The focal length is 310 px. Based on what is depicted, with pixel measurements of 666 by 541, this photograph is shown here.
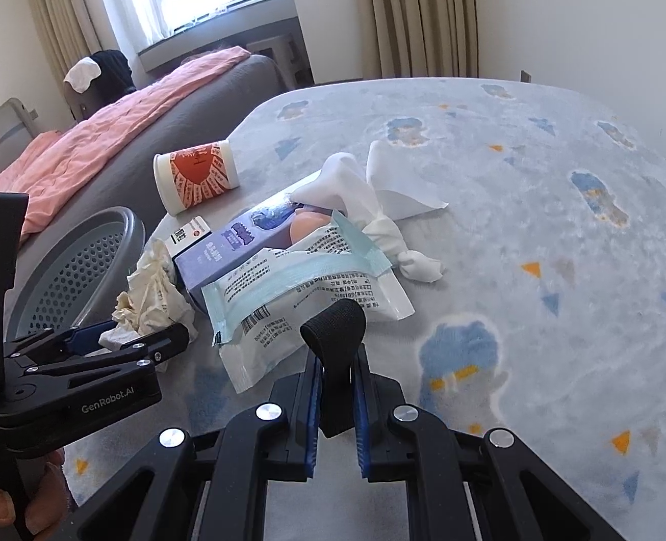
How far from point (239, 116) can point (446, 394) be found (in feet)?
3.014

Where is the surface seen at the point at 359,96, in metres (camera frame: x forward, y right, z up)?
(0.454, 0.042, 0.285)

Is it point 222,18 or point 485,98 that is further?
point 222,18

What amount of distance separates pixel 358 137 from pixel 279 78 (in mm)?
947

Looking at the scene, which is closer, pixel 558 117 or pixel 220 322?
pixel 220 322

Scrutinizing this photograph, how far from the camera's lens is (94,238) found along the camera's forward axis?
367 millimetres

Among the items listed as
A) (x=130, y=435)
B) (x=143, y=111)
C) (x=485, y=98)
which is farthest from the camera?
(x=143, y=111)

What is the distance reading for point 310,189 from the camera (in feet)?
0.695

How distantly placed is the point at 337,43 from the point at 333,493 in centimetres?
213.7

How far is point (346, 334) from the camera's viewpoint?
0.106 metres

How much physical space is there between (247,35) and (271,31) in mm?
185

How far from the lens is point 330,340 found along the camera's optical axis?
0.102m

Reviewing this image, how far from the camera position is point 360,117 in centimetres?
38.9

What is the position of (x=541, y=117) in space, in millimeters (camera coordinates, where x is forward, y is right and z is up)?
(332, 294, 218)

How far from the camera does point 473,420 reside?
0.135 m

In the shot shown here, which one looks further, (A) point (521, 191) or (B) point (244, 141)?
(B) point (244, 141)

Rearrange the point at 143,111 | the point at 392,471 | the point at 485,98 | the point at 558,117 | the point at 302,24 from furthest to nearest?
the point at 302,24 → the point at 143,111 → the point at 485,98 → the point at 558,117 → the point at 392,471

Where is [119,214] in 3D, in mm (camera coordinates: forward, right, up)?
(327, -272, 72)

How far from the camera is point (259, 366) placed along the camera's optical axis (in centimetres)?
15.6

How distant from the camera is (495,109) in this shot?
14.22 inches

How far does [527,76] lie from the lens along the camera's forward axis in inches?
34.58

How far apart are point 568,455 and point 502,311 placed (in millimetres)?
98

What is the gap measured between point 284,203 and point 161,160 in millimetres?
154
